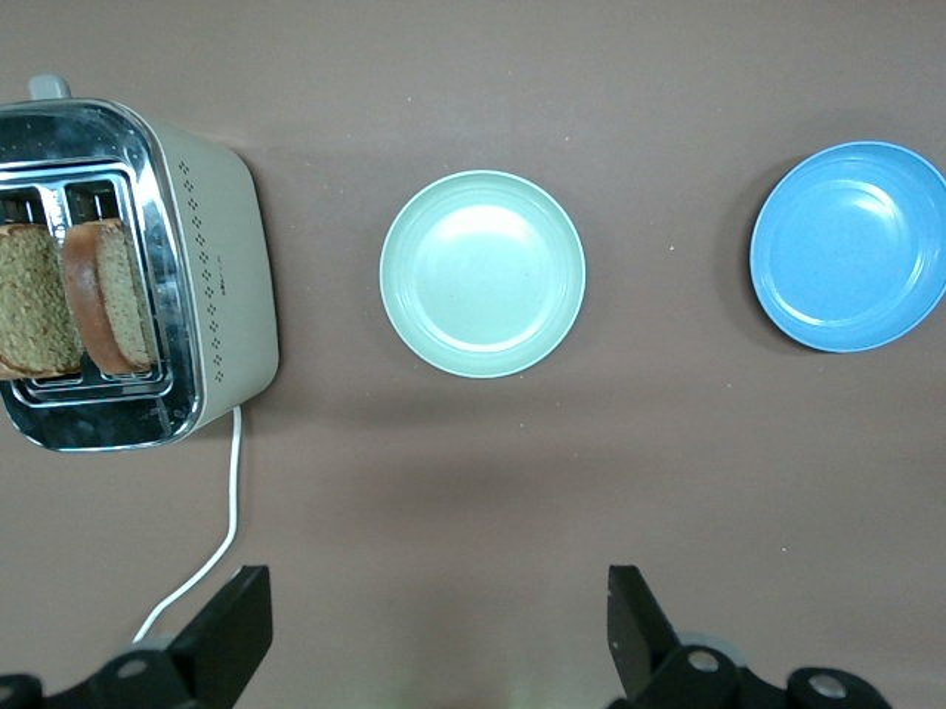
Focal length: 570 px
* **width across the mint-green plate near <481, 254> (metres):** 0.198
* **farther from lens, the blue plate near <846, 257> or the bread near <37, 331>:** blue plate
